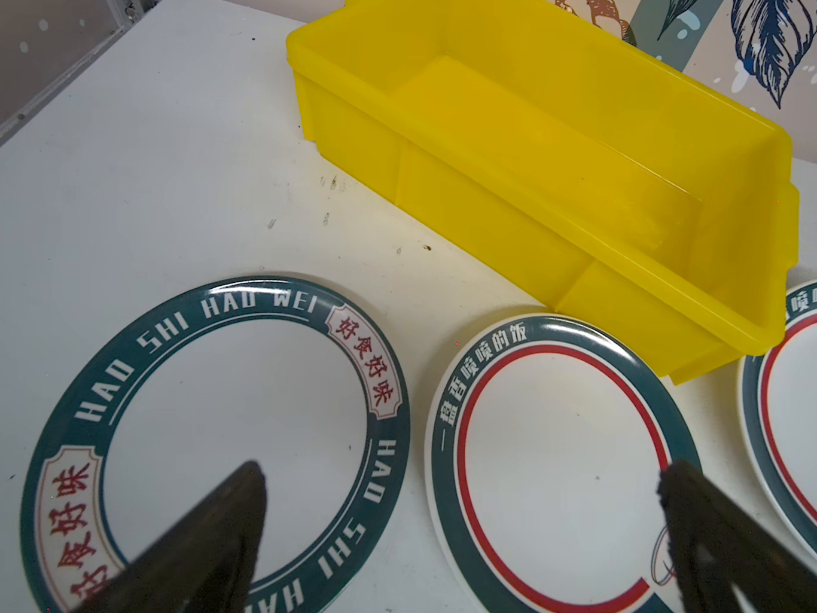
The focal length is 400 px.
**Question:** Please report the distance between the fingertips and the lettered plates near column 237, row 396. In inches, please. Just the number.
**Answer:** 7.7

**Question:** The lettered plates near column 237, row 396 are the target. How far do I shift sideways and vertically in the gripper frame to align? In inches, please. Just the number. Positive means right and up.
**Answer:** [-5.1, -3.5]

